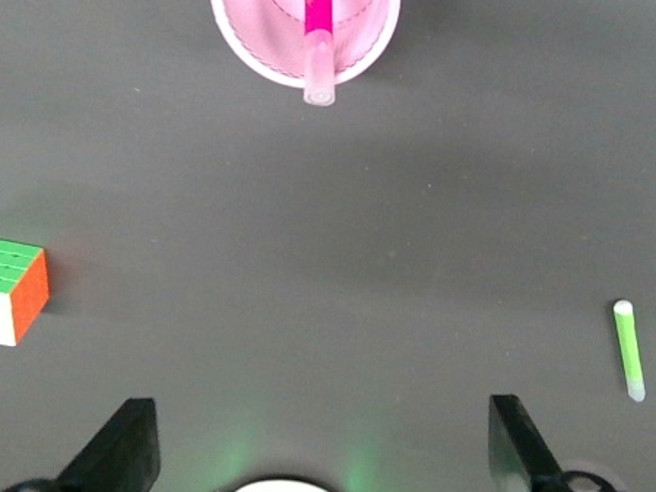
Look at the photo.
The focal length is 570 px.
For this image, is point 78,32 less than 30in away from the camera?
yes
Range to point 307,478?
The estimated depth of point 307,478 from the camera is 26.8in.
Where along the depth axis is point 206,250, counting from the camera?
By my estimate, point 206,250 is 19.0in from the camera.
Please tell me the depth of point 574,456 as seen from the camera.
The range from the camera to point 574,456 is 24.6in.
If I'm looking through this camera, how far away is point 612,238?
The camera is separated from point 612,238 by 17.6in.
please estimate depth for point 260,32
Along the camera's viewing axis, point 260,32 is 12.1in out.
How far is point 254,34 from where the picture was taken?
Point 254,34 lies at roughly 11.8in from the camera.
